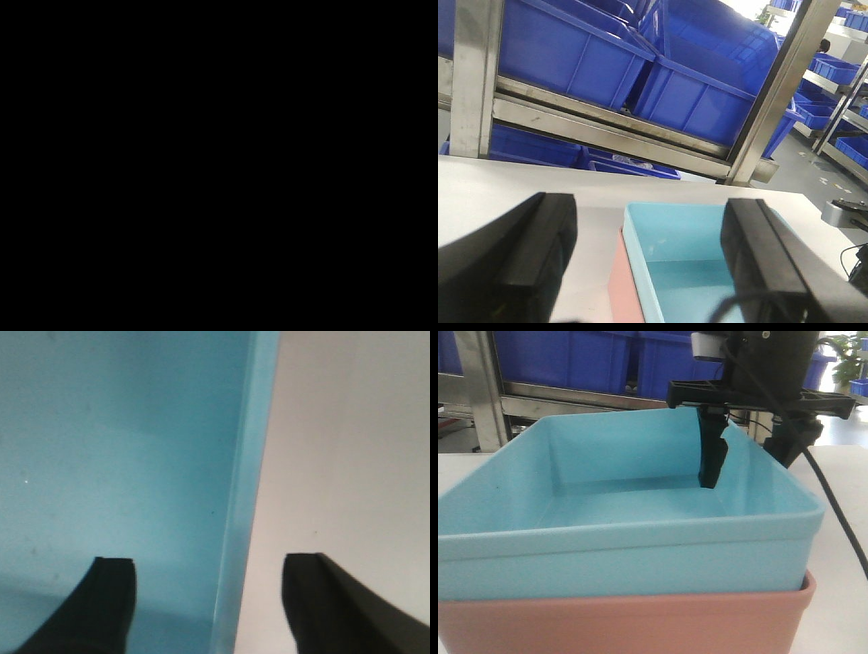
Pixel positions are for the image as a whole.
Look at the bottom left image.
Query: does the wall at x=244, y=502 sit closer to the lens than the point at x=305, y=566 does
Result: No
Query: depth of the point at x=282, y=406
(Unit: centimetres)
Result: 21.3 centimetres
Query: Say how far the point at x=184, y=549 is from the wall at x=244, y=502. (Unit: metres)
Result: 0.076 metres
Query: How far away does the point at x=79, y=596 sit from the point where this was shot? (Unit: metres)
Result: 0.089 metres
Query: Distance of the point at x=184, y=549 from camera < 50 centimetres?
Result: Yes
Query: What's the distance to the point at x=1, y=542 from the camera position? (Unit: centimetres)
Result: 21.6 centimetres
